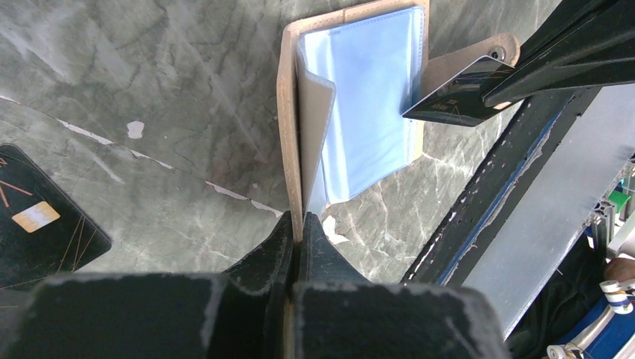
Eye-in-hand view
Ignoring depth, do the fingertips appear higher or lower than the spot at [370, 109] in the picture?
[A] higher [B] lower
B

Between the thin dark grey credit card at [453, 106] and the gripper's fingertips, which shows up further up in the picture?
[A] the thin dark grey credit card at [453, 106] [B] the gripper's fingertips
A

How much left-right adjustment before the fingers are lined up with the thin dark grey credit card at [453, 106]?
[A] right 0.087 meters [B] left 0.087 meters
A

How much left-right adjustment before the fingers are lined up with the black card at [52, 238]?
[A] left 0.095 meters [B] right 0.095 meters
A

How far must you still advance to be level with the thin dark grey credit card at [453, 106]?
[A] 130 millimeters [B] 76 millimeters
B

